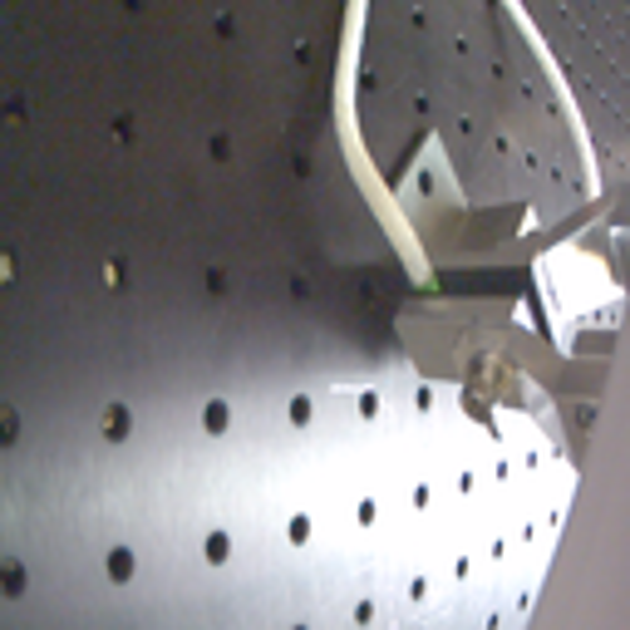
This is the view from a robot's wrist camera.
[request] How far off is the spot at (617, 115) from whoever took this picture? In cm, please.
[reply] about 28 centimeters
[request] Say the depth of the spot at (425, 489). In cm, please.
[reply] about 16 centimeters
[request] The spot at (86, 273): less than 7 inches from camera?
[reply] yes
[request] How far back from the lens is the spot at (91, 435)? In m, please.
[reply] about 0.10 meters
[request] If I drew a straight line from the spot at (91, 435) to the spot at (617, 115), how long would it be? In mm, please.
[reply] about 321 millimeters
